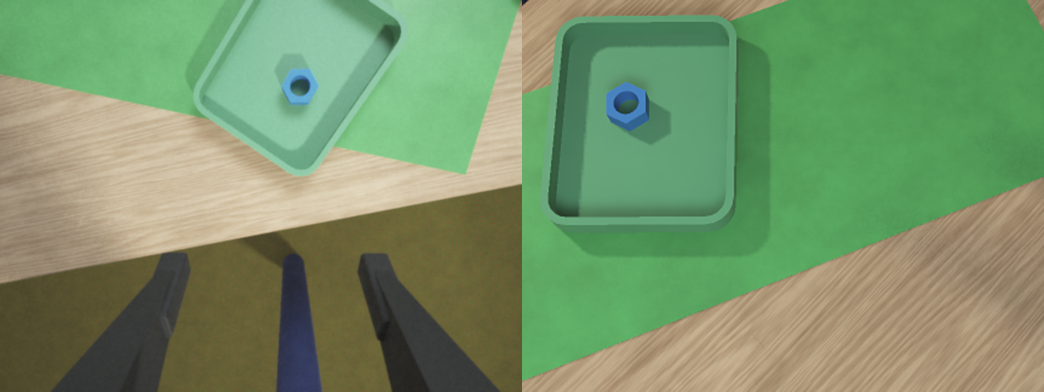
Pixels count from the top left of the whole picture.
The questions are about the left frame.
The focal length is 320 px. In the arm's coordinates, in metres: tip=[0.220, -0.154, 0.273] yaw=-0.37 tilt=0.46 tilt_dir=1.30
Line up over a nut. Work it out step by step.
Nut: at (294, 76)
Where the gripper would land: (283, 193)
Offset right in the image ≈ 0.012 m
Offset up in the image ≈ 0.119 m
Image right, in the arm's axes = (cos(yaw), sin(yaw)) = (cos(-0.37), sin(-0.37)) = (0.932, -0.362)
Image up, in the arm's axes = (-sin(yaw), cos(yaw)) = (0.362, 0.932)
Move = offset right × image right + offset up × image up = 0.012 × (0.932, -0.362) + 0.119 × (0.362, 0.932) = (0.054, 0.107) m
Target = tip + move = (0.220, -0.154) + (0.054, 0.107) = (0.274, -0.047) m
Length of the move = √(0.054² + 0.107²) = 0.120 m
Already lined up (within 0.02 m)? 0.120 ≥ 0.02, so no
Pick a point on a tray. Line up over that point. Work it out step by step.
Tray: at (298, 43)
Where the gripper would land: (283, 193)
Offset right in the image ≈ 0.016 m
Offset up in the image ≈ 0.156 m
Image right, in the arm's axes = (cos(yaw), sin(yaw)) = (cos(-0.37), sin(-0.37)) = (0.932, -0.362)
Image up, in the arm's axes = (-sin(yaw), cos(yaw)) = (0.362, 0.932)
Move = offset right × image right + offset up × image up = 0.016 × (0.932, -0.362) + 0.156 × (0.362, 0.932) = (0.071, 0.140) m
Target = tip + move = (0.220, -0.154) + (0.071, 0.140) = (0.291, -0.014) m
Length of the move = √(0.071² + 0.140²) = 0.157 m
Already lined up (within 0.02 m)? 0.157 ≥ 0.02, so no
